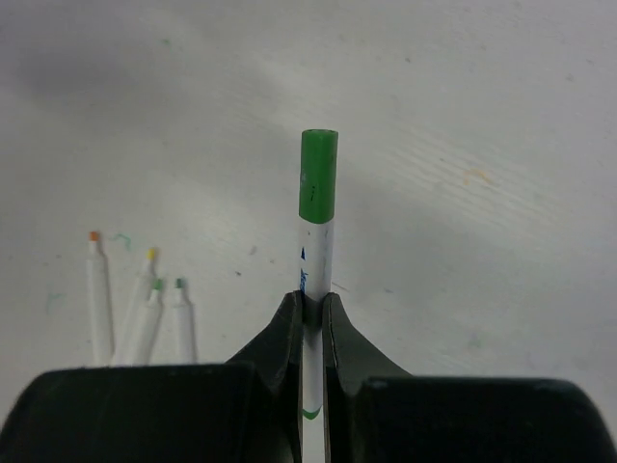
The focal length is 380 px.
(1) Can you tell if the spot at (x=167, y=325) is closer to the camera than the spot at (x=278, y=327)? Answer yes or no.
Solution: No.
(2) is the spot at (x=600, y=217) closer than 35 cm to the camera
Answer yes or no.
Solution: Yes.
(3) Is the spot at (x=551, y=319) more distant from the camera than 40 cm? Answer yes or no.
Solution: No.
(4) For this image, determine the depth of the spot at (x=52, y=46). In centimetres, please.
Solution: About 28.8 cm.
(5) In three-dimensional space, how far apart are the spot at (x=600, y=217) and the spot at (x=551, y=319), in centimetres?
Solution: About 6.5 cm.
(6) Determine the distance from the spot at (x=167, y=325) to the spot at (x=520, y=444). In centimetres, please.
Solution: About 29.1 cm.
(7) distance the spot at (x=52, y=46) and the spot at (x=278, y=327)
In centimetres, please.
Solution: About 31.7 cm.
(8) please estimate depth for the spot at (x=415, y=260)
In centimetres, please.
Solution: About 23.8 cm.
